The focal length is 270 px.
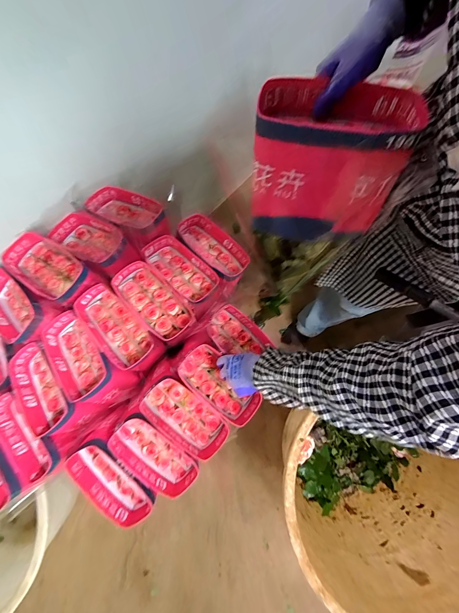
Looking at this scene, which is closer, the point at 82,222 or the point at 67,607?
the point at 82,222

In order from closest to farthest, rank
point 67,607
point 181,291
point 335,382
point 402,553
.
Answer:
point 335,382 < point 181,291 < point 402,553 < point 67,607

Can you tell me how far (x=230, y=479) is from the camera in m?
1.108

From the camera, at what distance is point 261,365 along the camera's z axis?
17.47 inches

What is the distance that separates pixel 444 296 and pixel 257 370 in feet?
1.267

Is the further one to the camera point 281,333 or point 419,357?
point 281,333

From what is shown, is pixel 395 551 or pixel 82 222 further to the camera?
pixel 395 551

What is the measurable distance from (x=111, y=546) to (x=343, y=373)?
1.274 meters

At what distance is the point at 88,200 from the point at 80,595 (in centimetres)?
141.4

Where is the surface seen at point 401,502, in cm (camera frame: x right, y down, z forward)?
(66.2, 75.4, 103.7)

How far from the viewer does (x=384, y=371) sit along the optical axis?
0.278m

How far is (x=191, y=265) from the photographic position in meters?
0.687

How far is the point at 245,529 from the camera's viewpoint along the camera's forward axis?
1095 millimetres

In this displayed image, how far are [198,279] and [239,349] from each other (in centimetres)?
20.2

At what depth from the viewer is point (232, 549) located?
1071 mm

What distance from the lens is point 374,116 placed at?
1.186 feet

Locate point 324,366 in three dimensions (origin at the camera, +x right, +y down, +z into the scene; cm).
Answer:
(12.6, 8.0, 35.8)

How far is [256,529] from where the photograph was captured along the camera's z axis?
1.099 metres

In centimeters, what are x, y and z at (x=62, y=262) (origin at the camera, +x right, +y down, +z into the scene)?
(-39.5, -10.5, 63.5)

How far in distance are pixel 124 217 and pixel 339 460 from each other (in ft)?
4.014

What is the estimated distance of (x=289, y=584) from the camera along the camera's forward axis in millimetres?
1063

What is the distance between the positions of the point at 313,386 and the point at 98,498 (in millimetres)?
525

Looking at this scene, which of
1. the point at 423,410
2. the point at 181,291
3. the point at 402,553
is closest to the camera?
the point at 423,410
